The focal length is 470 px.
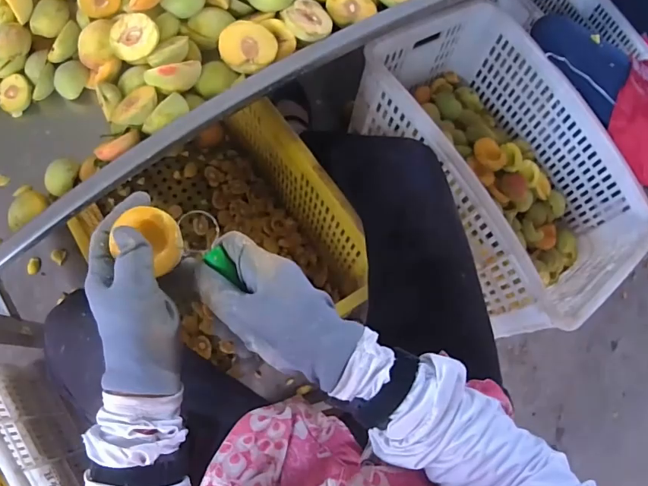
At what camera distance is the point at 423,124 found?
702 millimetres

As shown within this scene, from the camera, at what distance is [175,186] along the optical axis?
2.964ft

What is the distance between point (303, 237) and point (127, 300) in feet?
1.986

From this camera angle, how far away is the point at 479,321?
540 mm

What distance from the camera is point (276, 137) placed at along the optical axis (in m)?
0.696

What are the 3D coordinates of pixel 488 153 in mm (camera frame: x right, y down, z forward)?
(323, -177, 858)

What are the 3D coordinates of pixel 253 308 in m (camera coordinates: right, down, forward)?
(-0.050, 0.046, 0.328)

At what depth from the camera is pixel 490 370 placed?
54.0 cm

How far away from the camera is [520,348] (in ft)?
3.076

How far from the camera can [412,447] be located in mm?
313

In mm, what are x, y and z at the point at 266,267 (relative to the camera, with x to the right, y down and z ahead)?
(-42, 18, 335)

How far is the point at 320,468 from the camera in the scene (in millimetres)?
393

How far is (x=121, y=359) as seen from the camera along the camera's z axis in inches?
11.55
